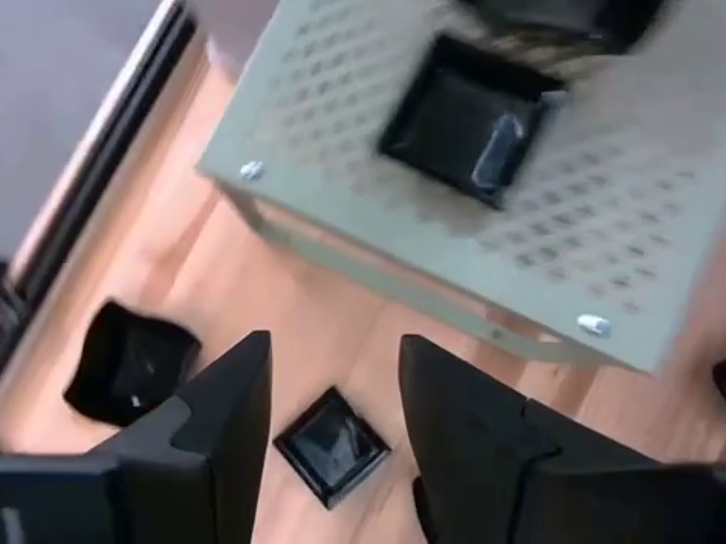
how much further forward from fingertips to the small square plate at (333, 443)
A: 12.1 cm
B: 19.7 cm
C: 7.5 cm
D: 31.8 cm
B

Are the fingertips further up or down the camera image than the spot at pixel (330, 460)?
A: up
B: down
A

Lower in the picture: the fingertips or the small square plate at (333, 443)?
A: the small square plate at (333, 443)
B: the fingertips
A

